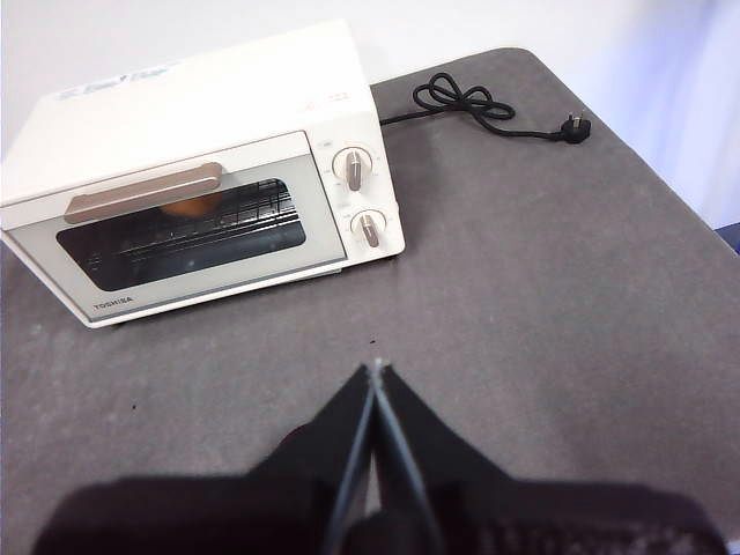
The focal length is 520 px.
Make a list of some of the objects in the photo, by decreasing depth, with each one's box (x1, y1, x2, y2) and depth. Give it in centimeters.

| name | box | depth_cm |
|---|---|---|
| black power cord | [380, 73, 591, 145] | 77.0 |
| white toaster oven | [0, 21, 405, 327] | 46.5 |

